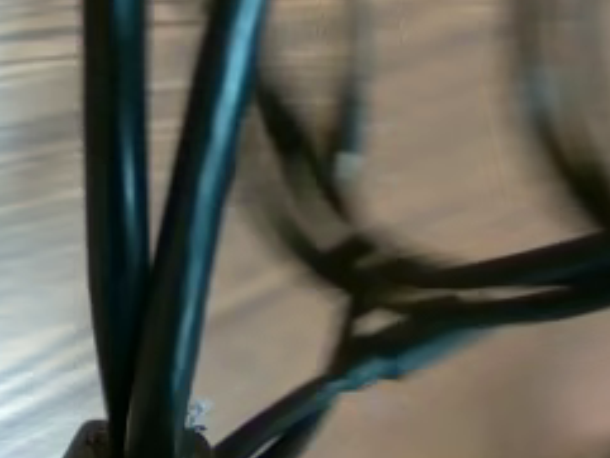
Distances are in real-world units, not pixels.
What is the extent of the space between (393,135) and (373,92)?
2.6cm

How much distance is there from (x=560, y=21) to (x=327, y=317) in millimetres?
209

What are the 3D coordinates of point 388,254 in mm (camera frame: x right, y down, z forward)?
(40, 12, 436)

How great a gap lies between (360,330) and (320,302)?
0.105 feet

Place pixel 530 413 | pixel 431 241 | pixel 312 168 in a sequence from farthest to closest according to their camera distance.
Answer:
pixel 530 413 > pixel 431 241 > pixel 312 168

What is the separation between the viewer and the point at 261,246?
1.284 ft

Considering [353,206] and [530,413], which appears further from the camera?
[530,413]

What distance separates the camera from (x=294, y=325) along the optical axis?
411mm

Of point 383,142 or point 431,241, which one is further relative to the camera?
point 431,241

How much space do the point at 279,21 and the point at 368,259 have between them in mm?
130

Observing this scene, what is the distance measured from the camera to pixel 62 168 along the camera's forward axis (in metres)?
0.328

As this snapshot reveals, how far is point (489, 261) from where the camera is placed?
0.479 meters

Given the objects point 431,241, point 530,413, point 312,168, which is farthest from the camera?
point 530,413

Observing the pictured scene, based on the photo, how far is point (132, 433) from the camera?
0.266ft

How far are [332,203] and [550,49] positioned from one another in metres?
0.160

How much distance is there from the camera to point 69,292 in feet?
1.112

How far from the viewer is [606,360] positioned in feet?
1.809

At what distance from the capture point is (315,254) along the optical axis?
0.409 m

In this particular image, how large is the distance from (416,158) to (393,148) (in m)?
0.016

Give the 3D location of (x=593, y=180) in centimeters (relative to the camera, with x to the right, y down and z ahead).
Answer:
(16.4, -2.9, 51.3)

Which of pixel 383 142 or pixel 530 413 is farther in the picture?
pixel 530 413

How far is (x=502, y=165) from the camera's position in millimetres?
469

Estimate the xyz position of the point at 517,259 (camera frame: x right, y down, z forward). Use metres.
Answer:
(0.116, 0.016, 0.491)
